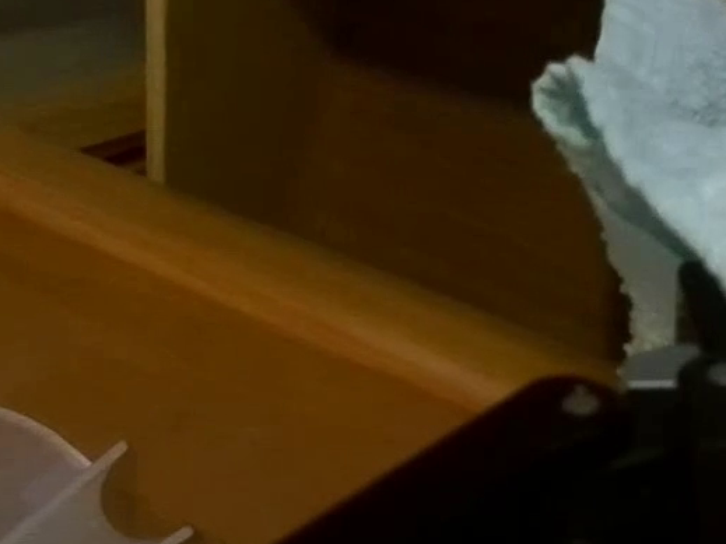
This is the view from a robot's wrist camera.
Please report the distance between the lens and the surface at [515, 13]. Tell me briefly. Answer: The surface at [515, 13] lies at roughly 47.6 cm from the camera.
Please report the distance between the lens and the surface at [584, 46]. Tell me briefly. Answer: The surface at [584, 46] lies at roughly 45.9 cm from the camera.
Please report the distance between the lens and the surface at [115, 216]. Tell me briefly. Answer: The surface at [115, 216] lies at roughly 30.5 cm from the camera.
Please report the distance between the lens and the surface at [6, 216]. Tell me briefly. Answer: The surface at [6, 216] lies at roughly 31.9 cm from the camera.
Please report the distance between the lens and the surface at [421, 237]. Tell me briefly. Answer: The surface at [421, 237] lies at roughly 55.5 cm from the camera.
Please report the distance between the lens and the surface at [93, 469]. Tell me briefly. Answer: The surface at [93, 469] lies at roughly 30.8 cm from the camera.
I'm checking: the surface at [421, 298] further than 10 cm from the camera? Answer yes or no. Answer: Yes
